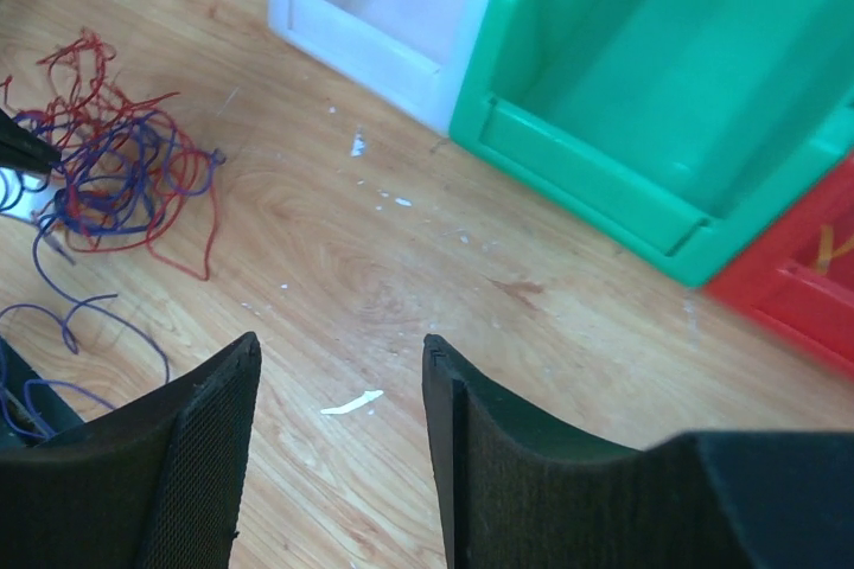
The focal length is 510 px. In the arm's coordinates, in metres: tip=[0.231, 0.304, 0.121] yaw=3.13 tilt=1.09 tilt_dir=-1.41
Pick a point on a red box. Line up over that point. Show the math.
Red box: pixel (795, 283)
Spot straight below the gripper: (419, 362)
Gap right in the image: about 0.139 m
Gap up in the image: about 0.023 m
Image right, in the arm's axes = (cos(yaw), sin(yaw)) = (cos(3.13), sin(3.13)) = (-1.000, 0.012)
Image up, in the arm's axes = (-sin(yaw), cos(yaw)) = (-0.012, -1.000)
Move = gap right * image right + gap up * image up = 0.139 * (-1.000, 0.012) + 0.023 * (-0.012, -1.000) = (-0.139, -0.021) m
New position = tip + move = (0.231, 0.304) + (-0.139, -0.021) = (0.092, 0.283) m
Distance to move = sqrt((-0.139)^2 + (-0.021)^2) = 0.141 m
Lined up already (within 0.02 m)? 0.141 >= 0.02, so no
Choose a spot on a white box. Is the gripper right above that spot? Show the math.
White box: pixel (397, 44)
Spot straight below the gripper: (419, 362)
Gap right in the image: about 0.003 m
Gap up in the image: about 0.140 m
Image right, in the arm's axes = (cos(yaw), sin(yaw)) = (cos(3.13), sin(3.13)) = (-1.000, 0.012)
Image up, in the arm's axes = (-sin(yaw), cos(yaw)) = (-0.012, -1.000)
Move = gap right * image right + gap up * image up = 0.003 * (-1.000, 0.012) + 0.140 * (-0.012, -1.000) = (-0.005, -0.140) m
New position = tip + move = (0.231, 0.304) + (-0.005, -0.140) = (0.226, 0.164) m
Distance to move = sqrt((-0.005)^2 + (-0.140)^2) = 0.140 m
Lined up (within 0.02 m)? 0.140 >= 0.02, so no
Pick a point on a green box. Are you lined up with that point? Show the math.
Green box: pixel (669, 109)
Spot straight below the gripper: (419, 362)
Gap right in the image: about 0.119 m
Gap up in the image: about 0.111 m
Image right, in the arm's axes = (cos(yaw), sin(yaw)) = (cos(3.13), sin(3.13)) = (-1.000, 0.012)
Image up, in the arm's axes = (-sin(yaw), cos(yaw)) = (-0.012, -1.000)
Move = gap right * image right + gap up * image up = 0.119 * (-1.000, 0.012) + 0.111 * (-0.012, -1.000) = (-0.120, -0.110) m
New position = tip + move = (0.231, 0.304) + (-0.120, -0.110) = (0.111, 0.194) m
Distance to move = sqrt((-0.120)^2 + (-0.110)^2) = 0.163 m
Lined up (within 0.02 m)? 0.163 >= 0.02, so no
